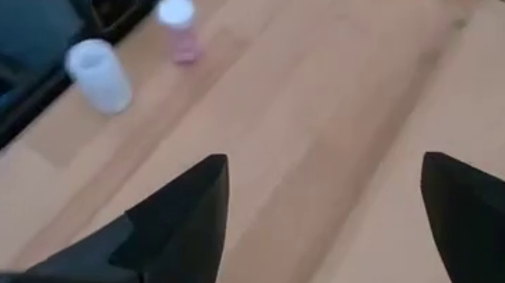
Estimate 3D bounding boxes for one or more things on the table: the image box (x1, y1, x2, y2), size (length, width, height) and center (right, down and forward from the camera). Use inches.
- white plastic cup: [64, 39, 133, 114], [1.3, 1.2, 2.5], [-4.5, -1.8, 13.8] in

